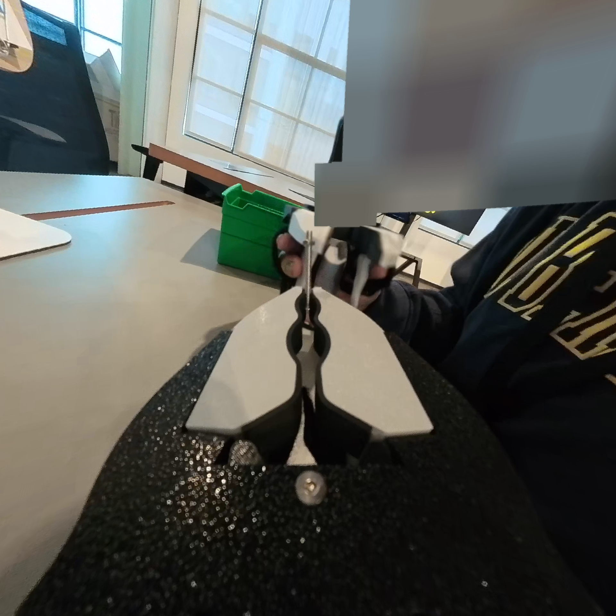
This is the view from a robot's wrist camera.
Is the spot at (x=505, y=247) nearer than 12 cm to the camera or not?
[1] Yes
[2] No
2
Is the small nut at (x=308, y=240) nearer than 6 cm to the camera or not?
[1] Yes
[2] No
2
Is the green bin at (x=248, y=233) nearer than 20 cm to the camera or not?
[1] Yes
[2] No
2
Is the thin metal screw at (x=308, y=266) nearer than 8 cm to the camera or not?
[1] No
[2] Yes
1
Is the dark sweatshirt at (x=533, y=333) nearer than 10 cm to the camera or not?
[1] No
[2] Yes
1
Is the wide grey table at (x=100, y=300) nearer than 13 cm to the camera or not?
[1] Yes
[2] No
2
